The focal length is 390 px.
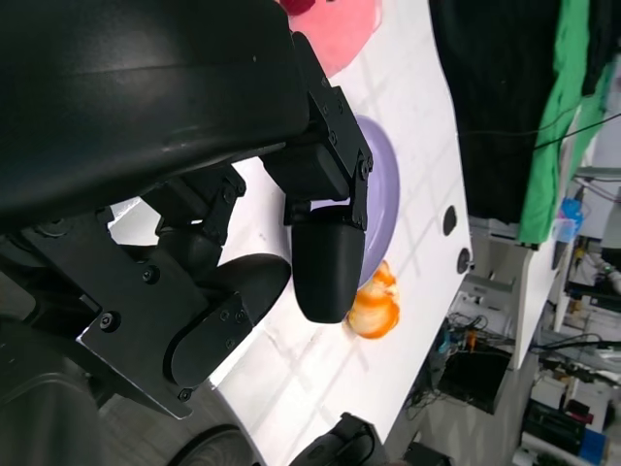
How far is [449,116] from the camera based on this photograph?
0.63m

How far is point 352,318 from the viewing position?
1.573ft

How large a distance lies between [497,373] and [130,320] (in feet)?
8.88

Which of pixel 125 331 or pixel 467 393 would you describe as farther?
pixel 467 393

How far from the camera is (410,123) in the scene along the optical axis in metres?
0.53

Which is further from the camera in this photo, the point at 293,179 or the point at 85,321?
the point at 293,179

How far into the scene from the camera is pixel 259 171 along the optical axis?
333 mm

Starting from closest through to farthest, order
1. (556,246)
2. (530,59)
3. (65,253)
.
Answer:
(65,253) < (530,59) < (556,246)

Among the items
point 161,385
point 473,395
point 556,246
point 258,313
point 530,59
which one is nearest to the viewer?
point 161,385

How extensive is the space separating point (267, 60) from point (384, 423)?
678 millimetres

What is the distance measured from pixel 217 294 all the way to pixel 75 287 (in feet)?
0.13

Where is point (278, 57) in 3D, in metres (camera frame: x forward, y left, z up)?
(0.090, 0.009, 0.041)

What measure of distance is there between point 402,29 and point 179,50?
0.48 metres

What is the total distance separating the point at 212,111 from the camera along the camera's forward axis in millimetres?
72

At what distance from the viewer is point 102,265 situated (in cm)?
7.7

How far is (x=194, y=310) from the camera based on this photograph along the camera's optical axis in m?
0.10

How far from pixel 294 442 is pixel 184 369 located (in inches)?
16.42

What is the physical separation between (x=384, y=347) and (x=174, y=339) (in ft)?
1.77

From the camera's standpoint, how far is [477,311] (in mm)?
2537

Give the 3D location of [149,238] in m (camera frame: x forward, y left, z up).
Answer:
(0.264, 0.114, -0.004)

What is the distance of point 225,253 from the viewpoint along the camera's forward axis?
1.047 ft

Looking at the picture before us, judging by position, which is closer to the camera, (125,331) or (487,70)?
(125,331)

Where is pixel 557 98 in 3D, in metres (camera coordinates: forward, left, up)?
(0.789, -0.501, 0.279)
